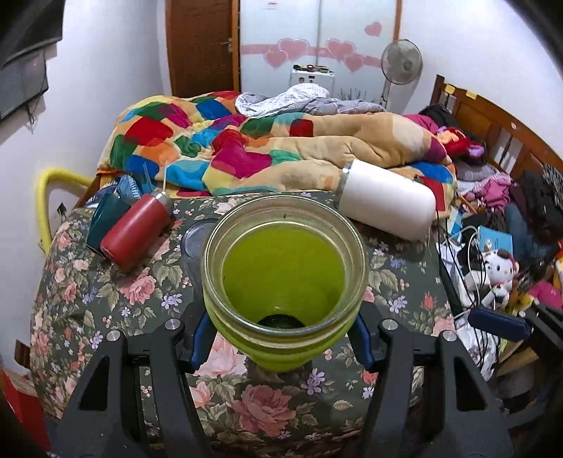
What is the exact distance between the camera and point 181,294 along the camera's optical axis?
0.23 meters

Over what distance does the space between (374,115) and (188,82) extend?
2477 millimetres

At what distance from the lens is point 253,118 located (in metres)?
0.78

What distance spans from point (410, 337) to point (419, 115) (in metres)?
1.51

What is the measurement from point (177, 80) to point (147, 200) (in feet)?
8.82

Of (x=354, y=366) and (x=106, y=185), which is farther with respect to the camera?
(x=106, y=185)

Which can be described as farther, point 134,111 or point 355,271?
point 134,111

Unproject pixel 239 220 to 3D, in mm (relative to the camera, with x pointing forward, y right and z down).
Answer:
(86, -17, -3)

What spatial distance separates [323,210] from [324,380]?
0.604 ft

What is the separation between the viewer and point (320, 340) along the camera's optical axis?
2.54 inches

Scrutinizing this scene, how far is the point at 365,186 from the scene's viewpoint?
0.25 metres

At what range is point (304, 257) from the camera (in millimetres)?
98

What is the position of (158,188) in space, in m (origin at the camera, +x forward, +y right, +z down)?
(0.508, -0.330, -0.104)

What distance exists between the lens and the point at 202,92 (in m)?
2.15

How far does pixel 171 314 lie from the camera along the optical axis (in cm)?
21.3

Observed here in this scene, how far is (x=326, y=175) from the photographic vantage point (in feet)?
1.77

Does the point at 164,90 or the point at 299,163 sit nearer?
the point at 299,163
